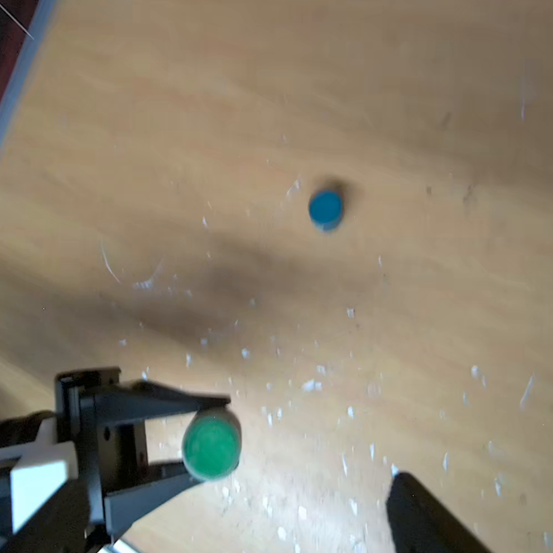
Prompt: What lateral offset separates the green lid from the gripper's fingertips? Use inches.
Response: 0.4 to the left

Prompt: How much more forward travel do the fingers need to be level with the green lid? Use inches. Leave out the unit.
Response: 3.4

